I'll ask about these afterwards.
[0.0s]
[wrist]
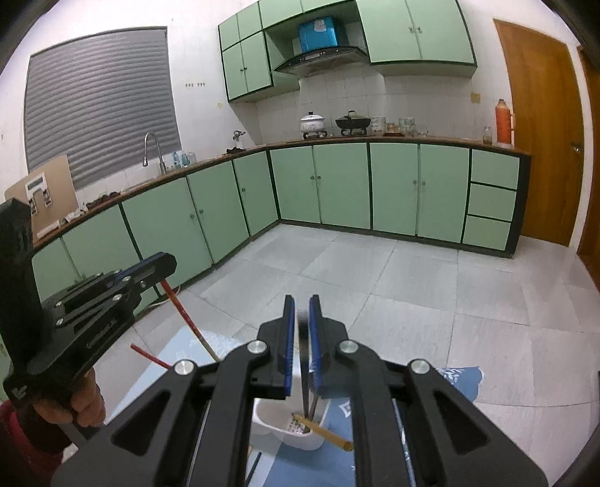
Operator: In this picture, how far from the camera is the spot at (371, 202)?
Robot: Roughly 5.6 ft from the viewpoint.
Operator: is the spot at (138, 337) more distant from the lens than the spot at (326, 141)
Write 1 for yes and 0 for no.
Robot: 0
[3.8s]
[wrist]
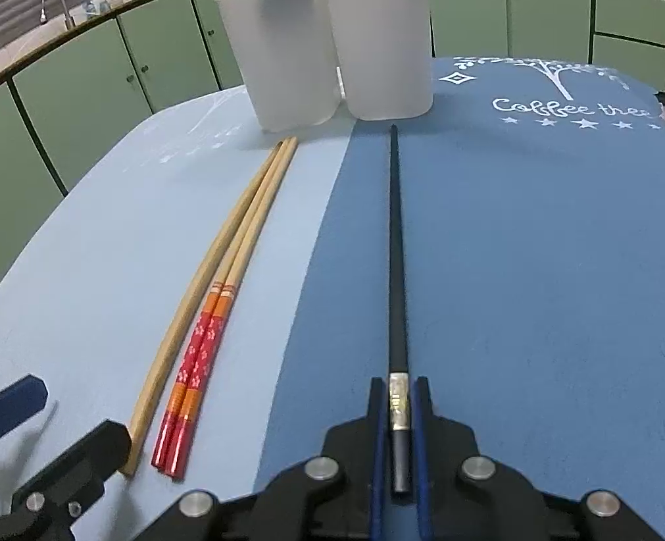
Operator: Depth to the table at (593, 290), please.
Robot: I'd say 0.4 ft.
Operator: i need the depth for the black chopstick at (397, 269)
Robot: 0.5 ft, roughly.
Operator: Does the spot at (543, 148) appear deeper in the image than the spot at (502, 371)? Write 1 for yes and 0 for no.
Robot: 1
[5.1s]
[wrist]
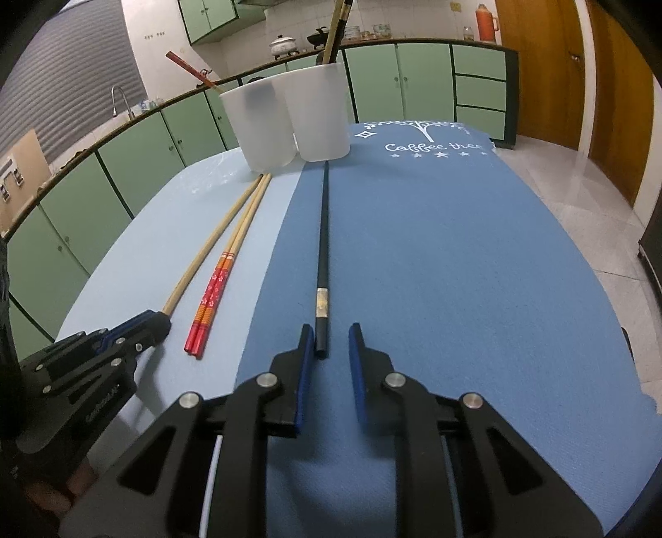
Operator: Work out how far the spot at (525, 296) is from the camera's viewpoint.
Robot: Approximately 0.4 ft.
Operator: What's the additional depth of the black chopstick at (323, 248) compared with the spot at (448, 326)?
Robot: About 0.2 ft further away.
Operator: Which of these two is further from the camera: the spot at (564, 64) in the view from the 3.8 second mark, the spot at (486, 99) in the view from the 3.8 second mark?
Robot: The spot at (564, 64) in the view from the 3.8 second mark, it's more distant.
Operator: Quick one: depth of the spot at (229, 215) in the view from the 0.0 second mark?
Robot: 5.8 ft, roughly.
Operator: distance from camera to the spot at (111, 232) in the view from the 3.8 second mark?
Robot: About 0.9 ft from the camera.
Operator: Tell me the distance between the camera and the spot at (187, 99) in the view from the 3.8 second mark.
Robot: It's about 5.4 ft away.
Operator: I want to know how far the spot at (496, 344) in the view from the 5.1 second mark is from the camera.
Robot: I'd say 0.4 ft.
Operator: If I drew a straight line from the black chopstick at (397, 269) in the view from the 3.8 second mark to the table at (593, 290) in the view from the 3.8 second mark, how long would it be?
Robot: 0.3 ft
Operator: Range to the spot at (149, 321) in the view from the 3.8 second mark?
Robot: Roughly 0.6 ft.
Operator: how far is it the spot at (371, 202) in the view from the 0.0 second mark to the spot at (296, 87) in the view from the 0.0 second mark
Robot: Around 4.8 ft.
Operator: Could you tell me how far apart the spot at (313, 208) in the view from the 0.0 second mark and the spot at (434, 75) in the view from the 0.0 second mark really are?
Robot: Best guess: 5.5 ft.
